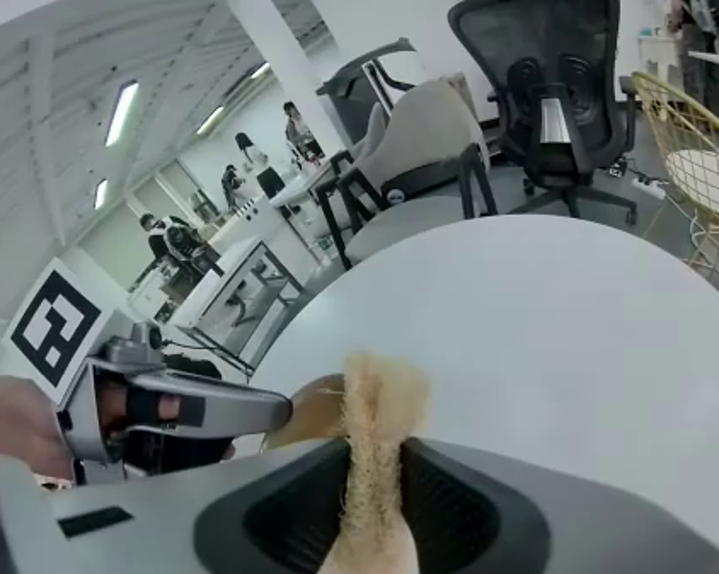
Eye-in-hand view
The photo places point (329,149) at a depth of 236 cm.
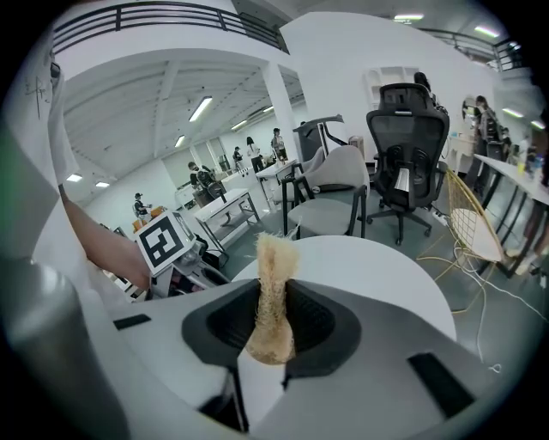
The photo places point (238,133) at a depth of 485 cm.
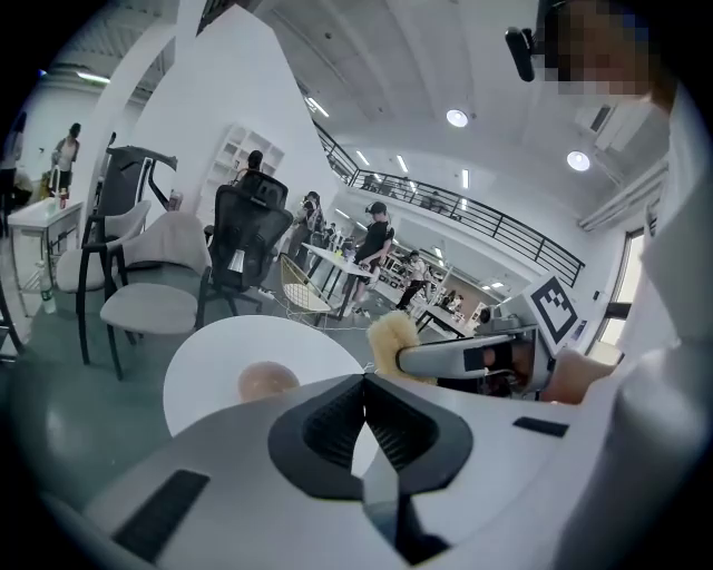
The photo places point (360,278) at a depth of 237 cm.
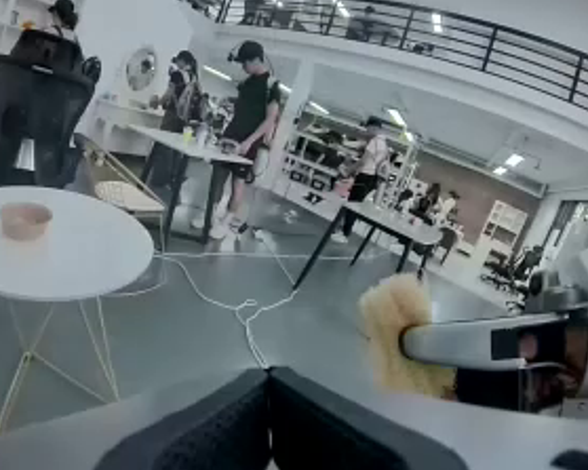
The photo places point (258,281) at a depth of 230 cm.
